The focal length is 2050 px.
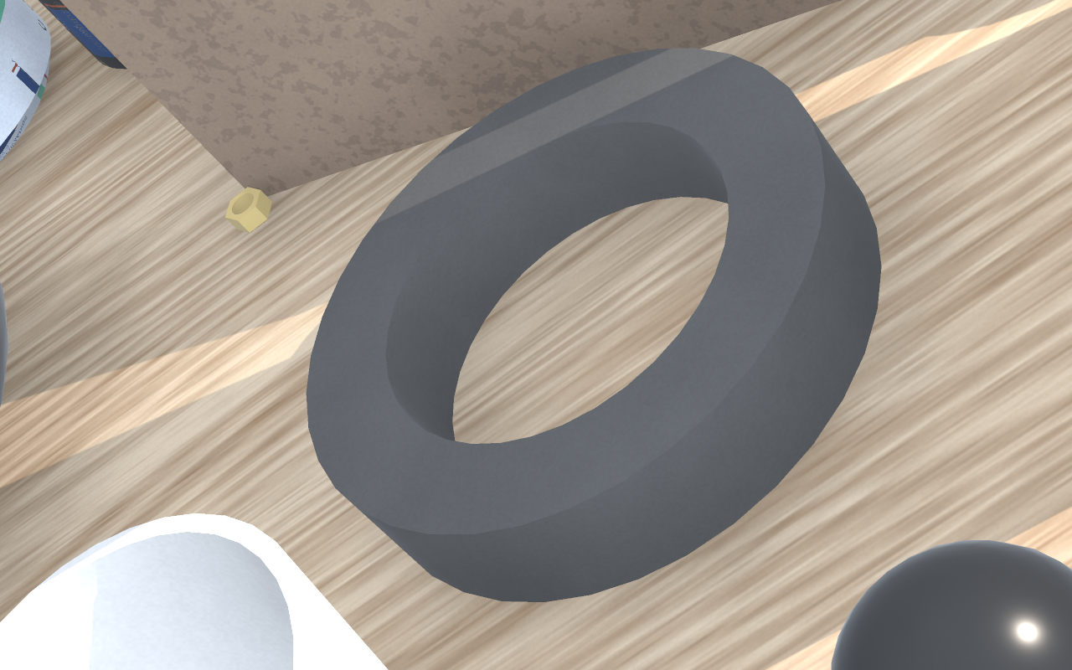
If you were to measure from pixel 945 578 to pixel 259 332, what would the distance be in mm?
232

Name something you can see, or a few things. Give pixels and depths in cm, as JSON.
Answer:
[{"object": "nut", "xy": [249, 209], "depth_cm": 49.8}]

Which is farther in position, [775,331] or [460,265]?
[460,265]

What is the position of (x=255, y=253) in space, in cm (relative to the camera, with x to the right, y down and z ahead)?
(-6.8, -2.0, 49.5)

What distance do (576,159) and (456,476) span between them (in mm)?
82

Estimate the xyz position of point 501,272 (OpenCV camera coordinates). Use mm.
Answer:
(-7, -13, 432)

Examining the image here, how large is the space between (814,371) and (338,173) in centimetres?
17.4

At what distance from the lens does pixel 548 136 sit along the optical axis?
0.418 meters

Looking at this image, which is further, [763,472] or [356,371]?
[356,371]

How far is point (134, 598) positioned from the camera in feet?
0.978

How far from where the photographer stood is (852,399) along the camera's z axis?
0.364 m

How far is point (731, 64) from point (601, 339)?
60 mm

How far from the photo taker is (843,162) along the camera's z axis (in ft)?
1.319

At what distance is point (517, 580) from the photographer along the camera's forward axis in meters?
0.370

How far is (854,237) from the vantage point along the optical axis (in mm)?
371

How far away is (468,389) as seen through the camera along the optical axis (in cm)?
42.2

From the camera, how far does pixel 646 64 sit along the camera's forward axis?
0.414 meters

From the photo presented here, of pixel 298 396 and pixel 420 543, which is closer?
pixel 420 543
